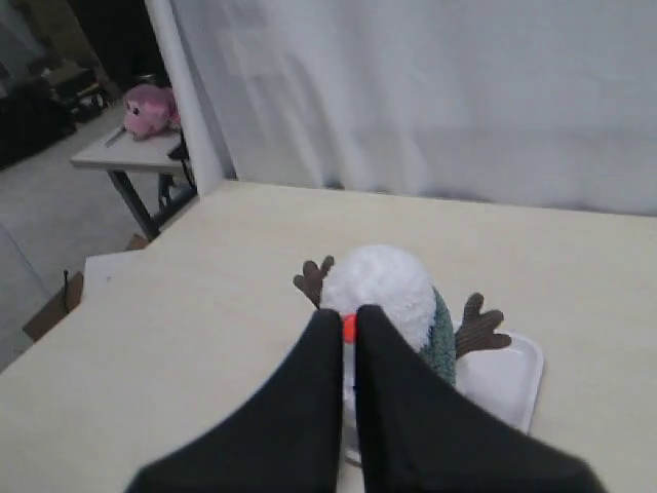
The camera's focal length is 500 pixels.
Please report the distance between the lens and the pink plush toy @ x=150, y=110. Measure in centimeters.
The pink plush toy @ x=150, y=110 sits about 125.4 centimeters away.

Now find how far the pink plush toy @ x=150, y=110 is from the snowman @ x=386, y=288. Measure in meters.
~1.028 meters

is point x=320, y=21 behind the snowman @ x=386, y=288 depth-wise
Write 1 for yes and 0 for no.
1

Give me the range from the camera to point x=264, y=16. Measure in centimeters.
75.1 centimeters.

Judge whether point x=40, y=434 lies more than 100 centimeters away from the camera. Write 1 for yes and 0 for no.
0

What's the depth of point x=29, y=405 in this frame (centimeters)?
Looks like 64.7 centimeters.

